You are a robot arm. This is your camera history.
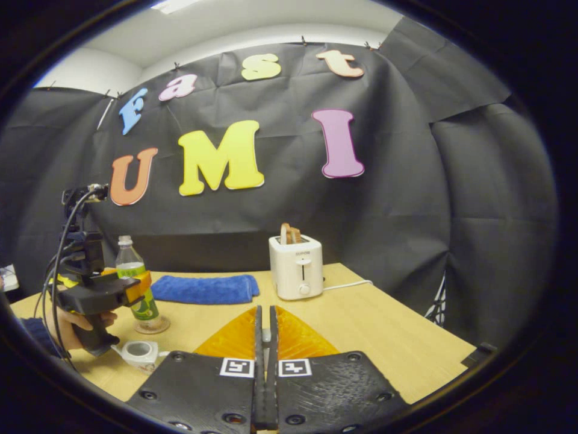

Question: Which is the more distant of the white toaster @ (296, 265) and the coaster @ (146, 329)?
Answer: white toaster

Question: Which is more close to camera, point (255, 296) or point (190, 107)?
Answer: point (255, 296)

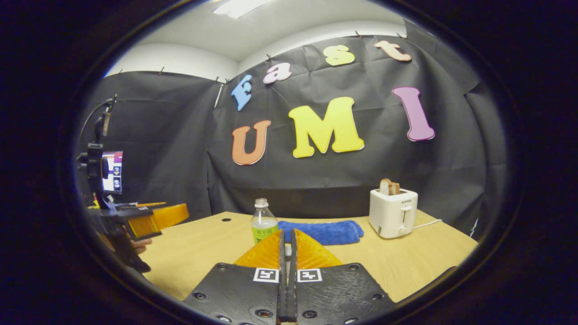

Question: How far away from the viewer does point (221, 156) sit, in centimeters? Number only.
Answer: 98.4

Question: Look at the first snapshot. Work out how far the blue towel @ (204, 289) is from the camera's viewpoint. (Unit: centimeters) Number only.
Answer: 53.2

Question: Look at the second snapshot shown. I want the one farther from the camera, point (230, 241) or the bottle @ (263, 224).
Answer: point (230, 241)

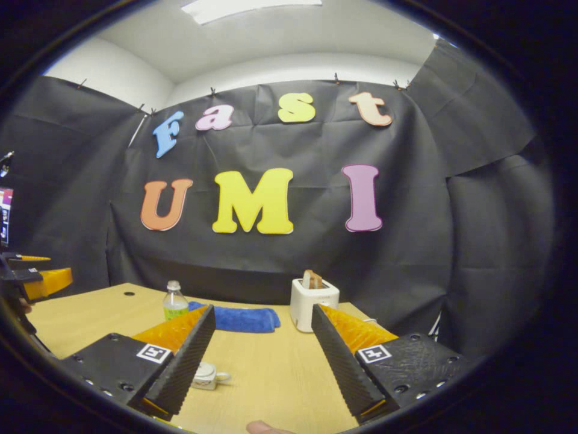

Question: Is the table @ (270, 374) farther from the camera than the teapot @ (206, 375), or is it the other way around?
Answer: table

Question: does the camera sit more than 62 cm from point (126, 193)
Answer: Yes

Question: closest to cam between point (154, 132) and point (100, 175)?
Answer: point (100, 175)

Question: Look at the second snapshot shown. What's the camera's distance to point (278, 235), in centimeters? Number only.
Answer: 12.2

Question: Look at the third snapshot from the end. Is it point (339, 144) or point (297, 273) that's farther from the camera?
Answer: point (339, 144)

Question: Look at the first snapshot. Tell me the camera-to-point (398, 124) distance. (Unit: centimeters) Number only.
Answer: 61.6

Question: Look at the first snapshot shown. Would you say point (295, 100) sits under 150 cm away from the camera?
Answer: Yes

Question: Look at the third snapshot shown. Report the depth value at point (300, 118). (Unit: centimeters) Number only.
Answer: 86.0

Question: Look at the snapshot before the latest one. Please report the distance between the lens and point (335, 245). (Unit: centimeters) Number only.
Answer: 40.6

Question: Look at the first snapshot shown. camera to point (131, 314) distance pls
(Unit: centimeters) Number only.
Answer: 32.2

